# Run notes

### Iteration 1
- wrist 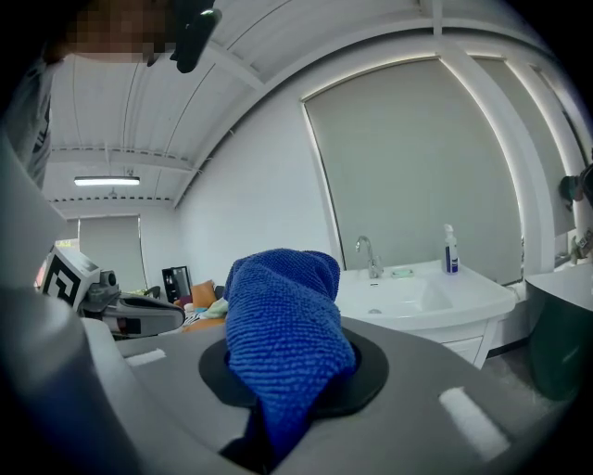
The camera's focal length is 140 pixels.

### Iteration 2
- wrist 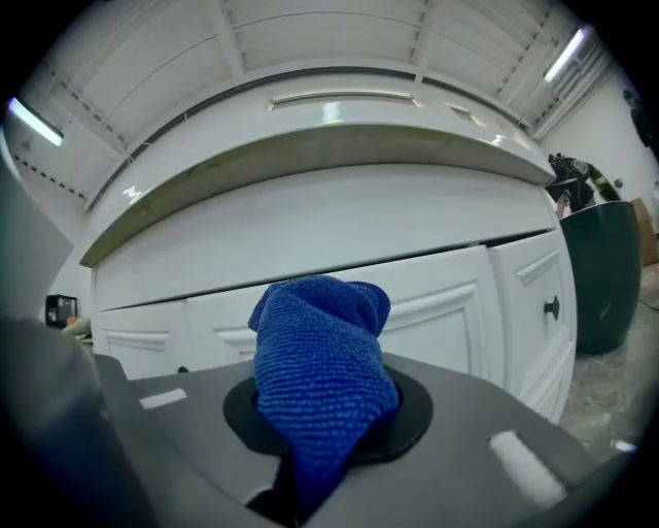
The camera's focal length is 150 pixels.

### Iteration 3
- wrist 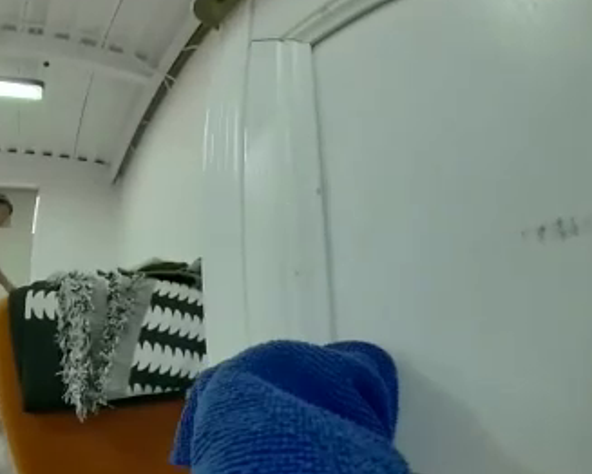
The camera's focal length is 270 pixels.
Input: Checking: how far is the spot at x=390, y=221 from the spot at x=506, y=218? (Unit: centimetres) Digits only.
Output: 3.7
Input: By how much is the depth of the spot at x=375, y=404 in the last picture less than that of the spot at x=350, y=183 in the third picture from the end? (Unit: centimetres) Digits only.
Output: 93.3
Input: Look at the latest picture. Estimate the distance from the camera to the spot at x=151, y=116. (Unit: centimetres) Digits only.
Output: 274.1
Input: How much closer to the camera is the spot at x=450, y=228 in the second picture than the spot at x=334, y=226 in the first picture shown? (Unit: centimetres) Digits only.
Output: 96.4
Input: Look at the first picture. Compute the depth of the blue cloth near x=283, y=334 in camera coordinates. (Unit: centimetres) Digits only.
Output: 4.2
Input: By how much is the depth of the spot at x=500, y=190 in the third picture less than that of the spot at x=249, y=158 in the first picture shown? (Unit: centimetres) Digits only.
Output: 130.6
